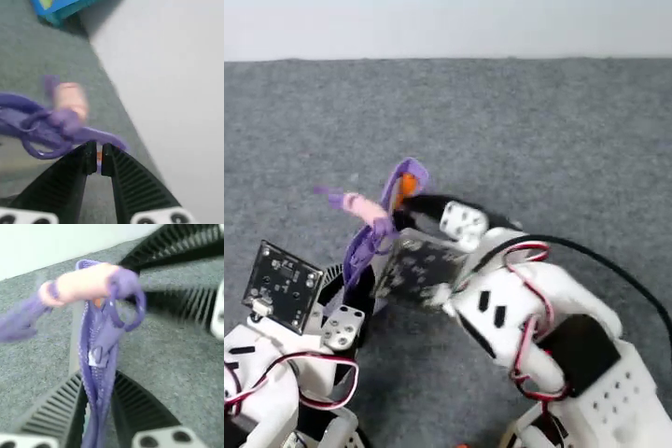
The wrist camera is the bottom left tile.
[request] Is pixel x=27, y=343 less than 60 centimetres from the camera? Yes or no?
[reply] Yes.
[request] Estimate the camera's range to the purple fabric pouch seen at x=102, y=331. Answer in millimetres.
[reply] 103 millimetres.
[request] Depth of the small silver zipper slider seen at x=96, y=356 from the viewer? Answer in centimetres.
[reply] 10.1 centimetres.
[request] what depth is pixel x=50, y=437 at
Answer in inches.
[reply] 2.9 inches.
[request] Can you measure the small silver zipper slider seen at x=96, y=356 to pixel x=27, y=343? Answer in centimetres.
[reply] 24.8 centimetres.
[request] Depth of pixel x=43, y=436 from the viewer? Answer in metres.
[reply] 0.075 metres.
